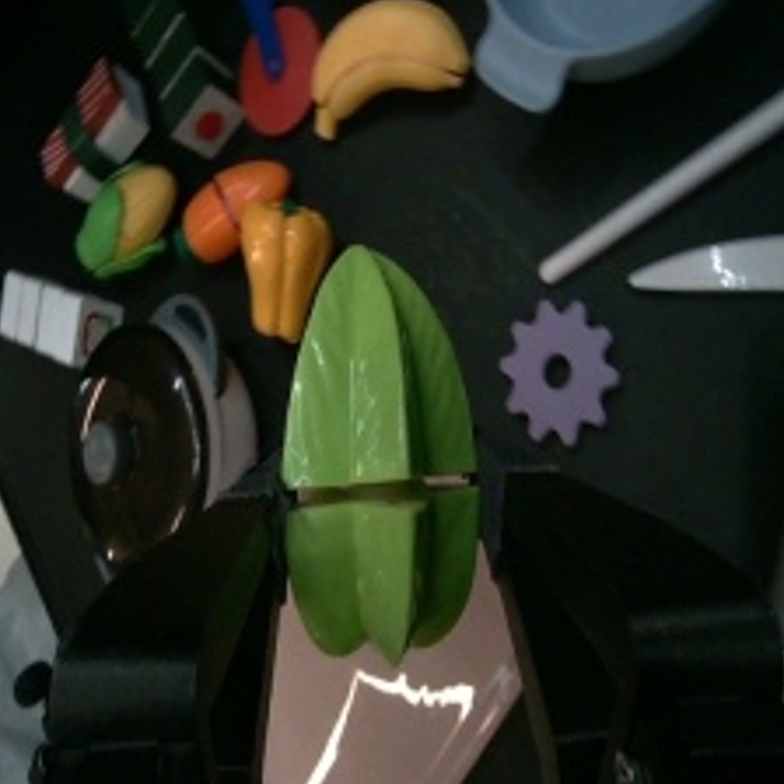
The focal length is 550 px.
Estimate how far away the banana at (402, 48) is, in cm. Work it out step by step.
Physical size ≈ 8.3 cm
Edge pixels: (313, 85), (456, 27)
Apparent size = √((456 - 313)² + (85 - 27)²) = 154 px
Distance from the camera = focal length × physical size / apparent size = 550 × 8.3 / 154 = 29.6 cm
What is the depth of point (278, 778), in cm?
34.2
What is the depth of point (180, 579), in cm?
8.6
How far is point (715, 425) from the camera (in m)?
0.242
